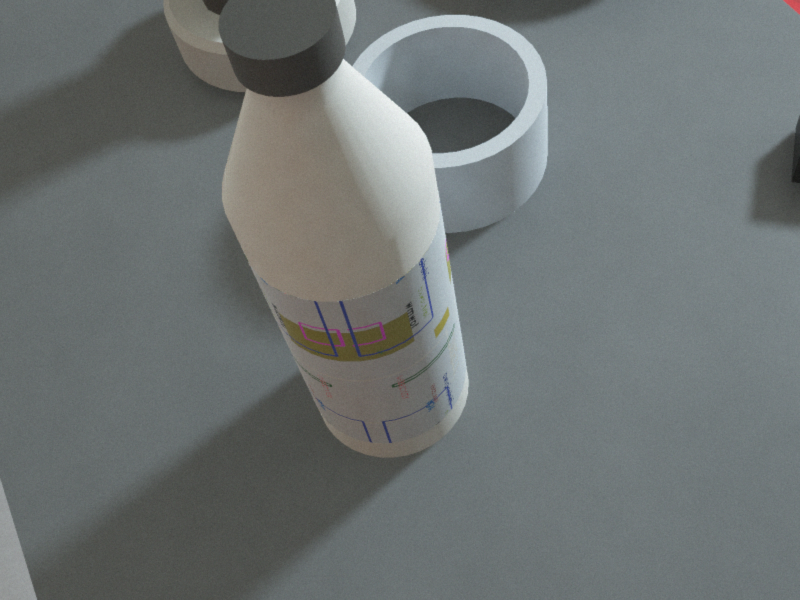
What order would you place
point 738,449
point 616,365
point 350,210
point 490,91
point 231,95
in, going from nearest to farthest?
point 350,210, point 738,449, point 616,365, point 490,91, point 231,95

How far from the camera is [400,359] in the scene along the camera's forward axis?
33.8 centimetres

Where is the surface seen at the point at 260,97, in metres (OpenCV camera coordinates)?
(-0.036, -0.052, 0.256)

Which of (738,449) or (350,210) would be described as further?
(738,449)

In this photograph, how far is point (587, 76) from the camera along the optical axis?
498 millimetres

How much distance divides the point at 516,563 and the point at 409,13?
306mm

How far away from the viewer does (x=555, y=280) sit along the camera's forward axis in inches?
17.26

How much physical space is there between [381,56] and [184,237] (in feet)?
0.420

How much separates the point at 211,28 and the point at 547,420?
0.262 metres

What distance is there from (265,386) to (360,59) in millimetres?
157

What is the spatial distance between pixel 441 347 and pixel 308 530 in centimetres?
9.9

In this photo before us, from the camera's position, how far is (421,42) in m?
0.468

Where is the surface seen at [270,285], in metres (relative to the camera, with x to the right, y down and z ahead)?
(-0.040, -0.004, 0.306)

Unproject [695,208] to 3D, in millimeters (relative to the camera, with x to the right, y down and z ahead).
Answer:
(134, -42, 448)

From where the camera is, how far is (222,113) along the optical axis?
51.8 cm

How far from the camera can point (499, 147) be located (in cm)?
42.0

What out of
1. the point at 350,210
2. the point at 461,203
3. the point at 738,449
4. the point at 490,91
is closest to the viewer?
the point at 350,210

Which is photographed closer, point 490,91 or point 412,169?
point 412,169

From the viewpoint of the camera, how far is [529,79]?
1.436 feet

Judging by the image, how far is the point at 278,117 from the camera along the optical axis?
0.848 feet

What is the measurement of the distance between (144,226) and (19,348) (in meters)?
0.082

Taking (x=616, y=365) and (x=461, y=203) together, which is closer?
(x=616, y=365)

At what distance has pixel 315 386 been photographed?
0.367 m
